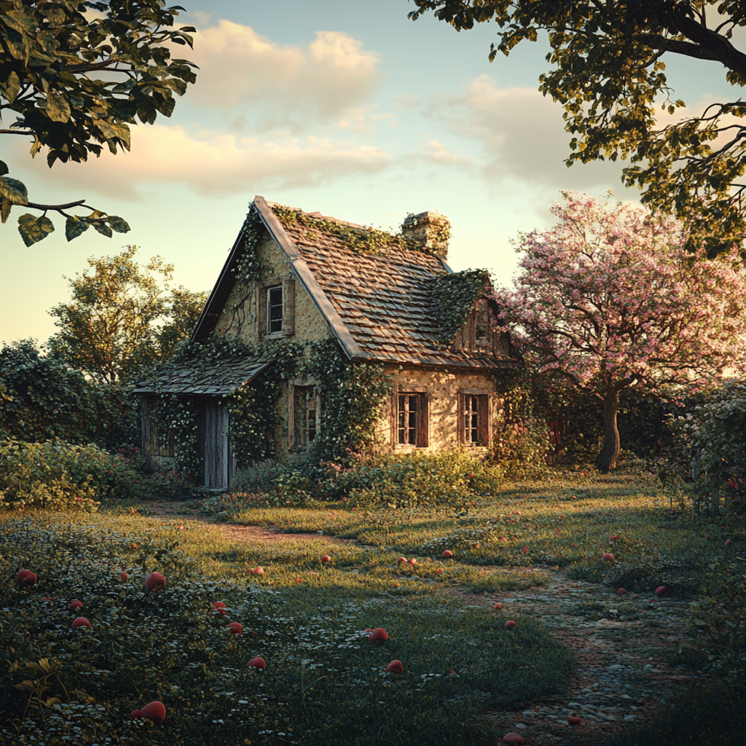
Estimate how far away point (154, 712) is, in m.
3.477
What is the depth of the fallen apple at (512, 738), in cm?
351.0
